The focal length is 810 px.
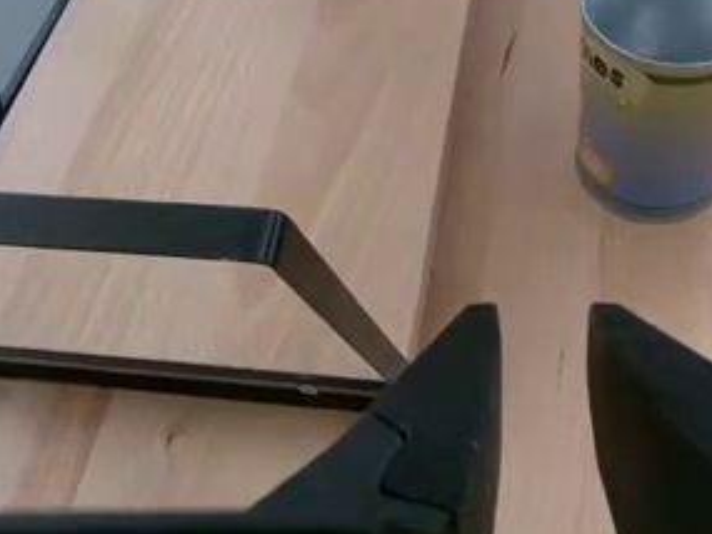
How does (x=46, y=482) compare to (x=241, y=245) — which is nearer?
(x=241, y=245)

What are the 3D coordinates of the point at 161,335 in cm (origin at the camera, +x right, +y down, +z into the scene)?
(-6.8, 2.4, 30.4)

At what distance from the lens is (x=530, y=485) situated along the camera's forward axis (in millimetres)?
292

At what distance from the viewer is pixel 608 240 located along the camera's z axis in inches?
13.13

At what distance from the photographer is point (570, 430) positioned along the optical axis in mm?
298

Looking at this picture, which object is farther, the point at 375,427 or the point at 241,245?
the point at 241,245

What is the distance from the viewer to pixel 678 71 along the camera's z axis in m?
0.25

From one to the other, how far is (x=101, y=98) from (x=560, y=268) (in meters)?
0.21

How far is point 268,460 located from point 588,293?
0.14 meters

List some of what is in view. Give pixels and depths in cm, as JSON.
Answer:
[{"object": "silver-topped can", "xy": [673, 66], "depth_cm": 25.0}]

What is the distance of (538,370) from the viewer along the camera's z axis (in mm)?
313

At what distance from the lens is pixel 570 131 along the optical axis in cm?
36.5

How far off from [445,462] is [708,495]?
2.3 cm

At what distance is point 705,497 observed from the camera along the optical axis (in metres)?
0.07

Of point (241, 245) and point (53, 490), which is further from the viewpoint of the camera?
point (53, 490)

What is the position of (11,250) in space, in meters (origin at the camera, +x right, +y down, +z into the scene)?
(-0.132, -0.007, 0.337)

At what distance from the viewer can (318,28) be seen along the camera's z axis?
0.36m

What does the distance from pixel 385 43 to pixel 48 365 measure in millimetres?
189
